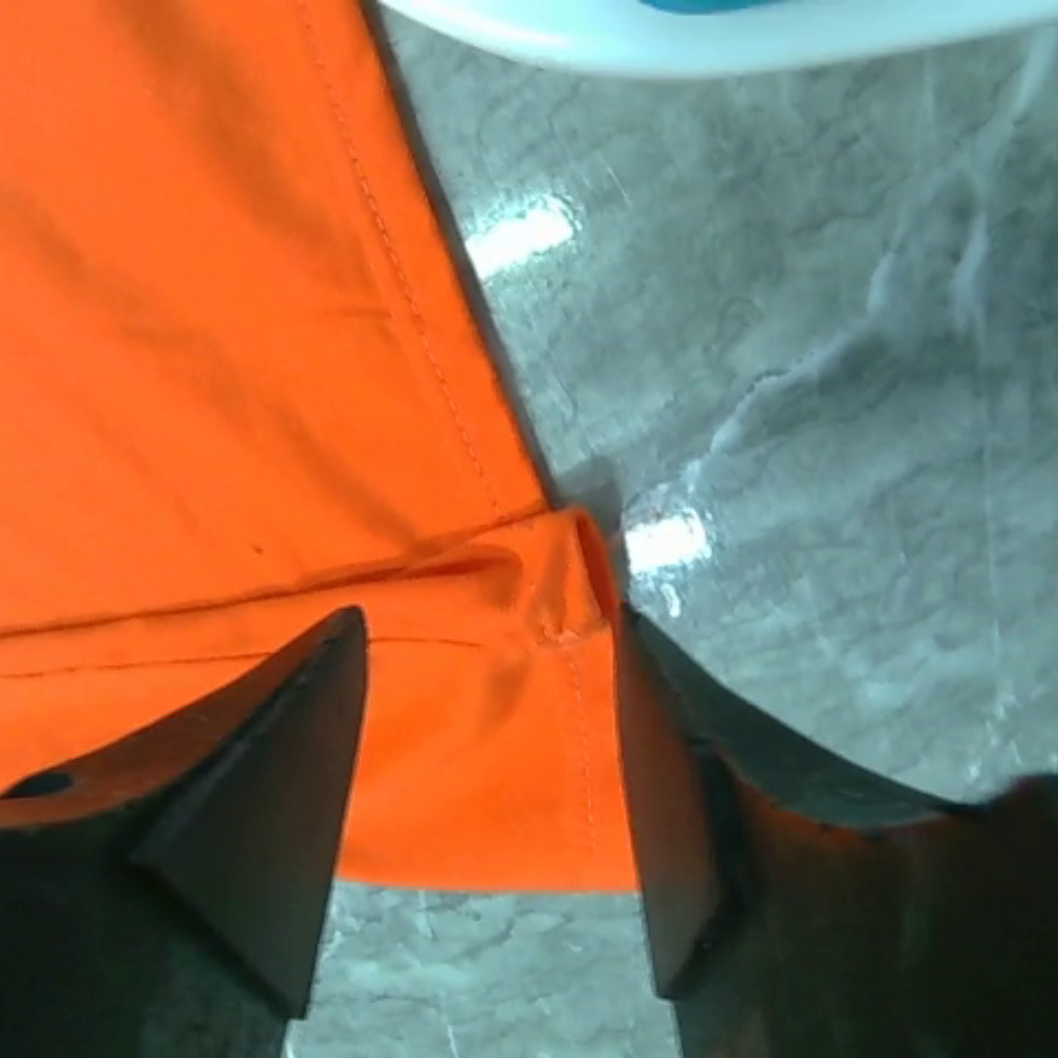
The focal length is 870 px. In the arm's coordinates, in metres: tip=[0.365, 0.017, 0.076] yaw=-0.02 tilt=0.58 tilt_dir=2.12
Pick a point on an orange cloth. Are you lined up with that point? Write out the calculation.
Orange cloth: pixel (150, 397)
Going straight down, the gripper lands at: (587, 506)
Error right in the picture ≈ -0.123 m
Error up in the picture ≈ 0.017 m
Picture right, in the arm's axes = (cos(yaw), sin(yaw)) = (cos(-0.02), sin(-0.02)) = (1.000, -0.020)
Picture up, in the arm's axes = (-sin(yaw), cos(yaw)) = (0.020, 1.000)
Move = error right × picture right + error up × picture up = -0.123 × (1.000, -0.020) + 0.017 × (0.020, 1.000) = (-0.123, 0.019) m
Goal = tip + move = (0.365, 0.017) + (-0.123, 0.019) = (0.242, 0.036) m
Length of the move = √((-0.123)² + 0.019²) = 0.124 m
Lined up (within 0.02 m)? 0.124 ≥ 0.02, so no
